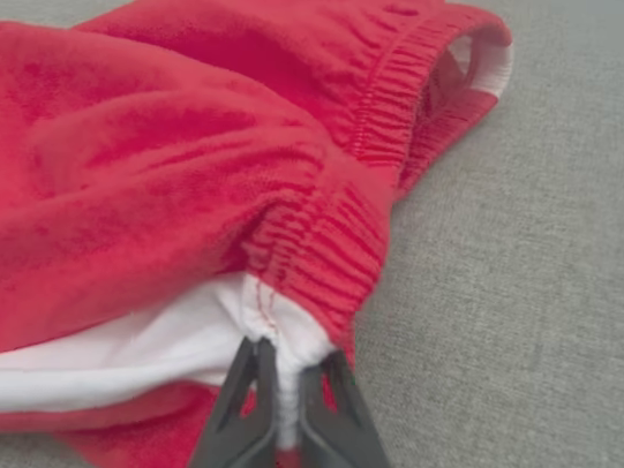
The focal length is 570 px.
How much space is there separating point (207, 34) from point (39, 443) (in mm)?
130

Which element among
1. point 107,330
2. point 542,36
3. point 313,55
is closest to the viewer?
point 107,330

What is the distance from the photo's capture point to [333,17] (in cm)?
17.4

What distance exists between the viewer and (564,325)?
0.153 m

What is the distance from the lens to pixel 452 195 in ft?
0.649

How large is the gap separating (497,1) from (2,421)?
270 mm

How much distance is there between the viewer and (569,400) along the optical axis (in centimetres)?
13.7

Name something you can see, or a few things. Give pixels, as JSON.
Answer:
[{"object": "garment", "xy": [97, 153]}]

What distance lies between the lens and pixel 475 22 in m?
0.180

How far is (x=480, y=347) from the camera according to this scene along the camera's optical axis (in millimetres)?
152

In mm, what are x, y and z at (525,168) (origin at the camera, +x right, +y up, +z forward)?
(73, 22, 203)

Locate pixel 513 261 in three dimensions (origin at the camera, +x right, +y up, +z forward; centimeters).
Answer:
(6.0, -0.8, 17.4)

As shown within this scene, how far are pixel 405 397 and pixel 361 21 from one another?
0.107 meters

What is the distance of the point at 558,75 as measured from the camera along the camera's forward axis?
0.783ft

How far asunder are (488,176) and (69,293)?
5.58 inches

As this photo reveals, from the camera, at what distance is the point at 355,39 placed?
0.169 m

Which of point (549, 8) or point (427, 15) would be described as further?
point (549, 8)
